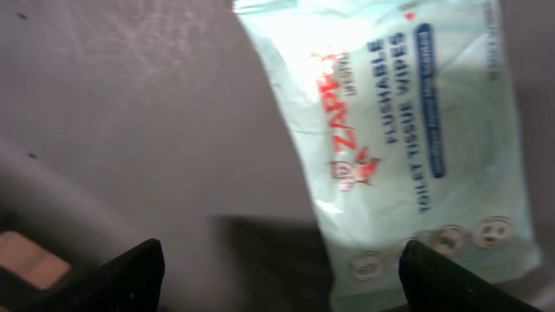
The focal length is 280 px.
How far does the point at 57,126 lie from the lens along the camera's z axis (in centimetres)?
11.2

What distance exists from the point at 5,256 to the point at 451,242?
16.9 cm

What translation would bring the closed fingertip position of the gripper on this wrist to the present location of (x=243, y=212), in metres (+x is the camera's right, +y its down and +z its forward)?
(-0.015, -0.009, 0.026)

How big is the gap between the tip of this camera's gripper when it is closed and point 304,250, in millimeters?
34

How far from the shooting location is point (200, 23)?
101 mm

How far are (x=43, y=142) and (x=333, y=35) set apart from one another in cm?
12.1

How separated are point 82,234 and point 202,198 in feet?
0.19

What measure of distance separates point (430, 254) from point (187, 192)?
92 millimetres

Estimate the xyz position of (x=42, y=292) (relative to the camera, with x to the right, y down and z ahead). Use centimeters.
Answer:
(-9.3, 5.3, 10.9)

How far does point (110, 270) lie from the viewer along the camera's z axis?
2.77 inches

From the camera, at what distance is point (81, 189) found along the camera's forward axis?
11.9cm

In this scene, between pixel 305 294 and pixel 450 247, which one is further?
pixel 305 294

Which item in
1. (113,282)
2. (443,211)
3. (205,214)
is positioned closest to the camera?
(113,282)

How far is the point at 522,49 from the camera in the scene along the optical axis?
9.9 centimetres

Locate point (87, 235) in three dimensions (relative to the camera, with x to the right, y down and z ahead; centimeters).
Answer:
(-8.6, 3.5, 12.5)

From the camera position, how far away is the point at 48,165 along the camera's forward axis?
0.382 feet

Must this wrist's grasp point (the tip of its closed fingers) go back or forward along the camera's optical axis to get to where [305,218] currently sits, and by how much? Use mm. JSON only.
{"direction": "forward", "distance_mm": 27}

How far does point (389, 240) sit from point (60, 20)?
145mm

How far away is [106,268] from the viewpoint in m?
0.07

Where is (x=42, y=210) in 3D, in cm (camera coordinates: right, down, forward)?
(-10.3, 2.3, 12.1)

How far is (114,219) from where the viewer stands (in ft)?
0.40

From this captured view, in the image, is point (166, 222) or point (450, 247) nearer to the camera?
point (450, 247)

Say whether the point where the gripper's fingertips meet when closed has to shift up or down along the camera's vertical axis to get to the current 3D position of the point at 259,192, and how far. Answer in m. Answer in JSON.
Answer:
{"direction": "up", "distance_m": 0.018}

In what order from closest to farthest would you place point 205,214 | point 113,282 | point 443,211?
1. point 113,282
2. point 443,211
3. point 205,214

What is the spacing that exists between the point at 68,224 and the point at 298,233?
10.2 cm

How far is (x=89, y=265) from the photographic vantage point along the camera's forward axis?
12.7 centimetres

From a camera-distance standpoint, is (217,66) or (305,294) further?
(305,294)
